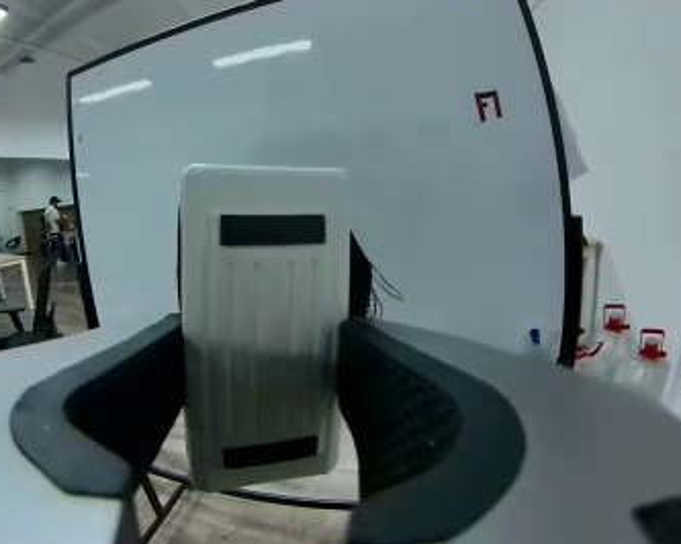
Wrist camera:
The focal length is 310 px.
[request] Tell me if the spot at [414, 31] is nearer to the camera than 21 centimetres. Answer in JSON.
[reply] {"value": false}
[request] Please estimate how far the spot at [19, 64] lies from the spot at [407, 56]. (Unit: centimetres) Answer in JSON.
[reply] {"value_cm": 540.5}
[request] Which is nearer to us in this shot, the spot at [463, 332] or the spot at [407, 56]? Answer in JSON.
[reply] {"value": "spot at [407, 56]"}
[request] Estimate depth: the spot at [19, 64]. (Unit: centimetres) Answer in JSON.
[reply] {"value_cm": 213.3}
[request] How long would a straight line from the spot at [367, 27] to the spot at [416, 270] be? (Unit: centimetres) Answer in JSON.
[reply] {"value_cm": 51.7}
